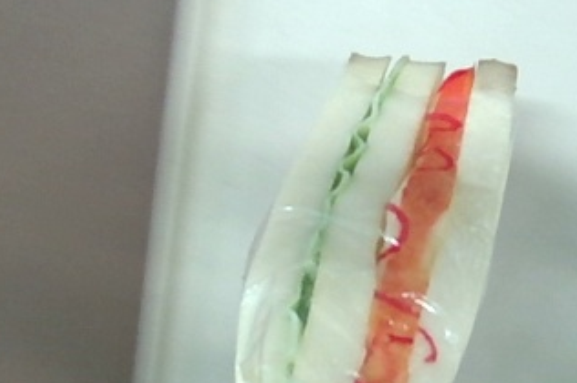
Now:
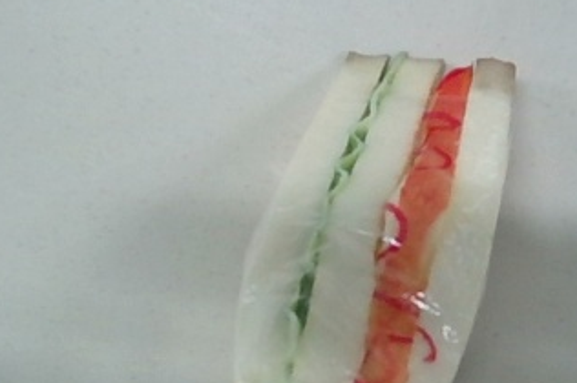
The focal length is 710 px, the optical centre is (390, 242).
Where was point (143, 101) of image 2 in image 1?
[504, 210]
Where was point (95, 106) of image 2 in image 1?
hidden
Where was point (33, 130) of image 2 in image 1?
hidden
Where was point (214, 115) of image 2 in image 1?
[559, 224]
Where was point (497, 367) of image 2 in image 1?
out of view
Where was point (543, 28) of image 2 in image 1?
out of view
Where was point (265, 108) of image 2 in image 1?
out of view
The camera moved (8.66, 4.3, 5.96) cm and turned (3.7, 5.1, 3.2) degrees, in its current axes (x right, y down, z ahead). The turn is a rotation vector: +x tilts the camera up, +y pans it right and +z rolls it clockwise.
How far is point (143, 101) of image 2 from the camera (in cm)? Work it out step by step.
Match in image 1: (504, 210)
Lens distortion: small
Without the rotation = (504, 210) rotated by (-3.7, -5.1, -3.2) degrees = (439, 251)
Shift in x = 439 - 143 = 296 px
Pixels from centre = 439 - 390 = 49 px
Depth = (focal length * move right - pixels from centre * move ahead) / shift = (710 * 8.66 - 49 * 5.96) / 296 = (6148.6 - 292.04) / 296 = 5856.56 / 296 = 19.8 cm
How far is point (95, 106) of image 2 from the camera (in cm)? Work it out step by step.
Match in image 1: hidden, so can't triangulate
Depth by eye: about 19.7 cm
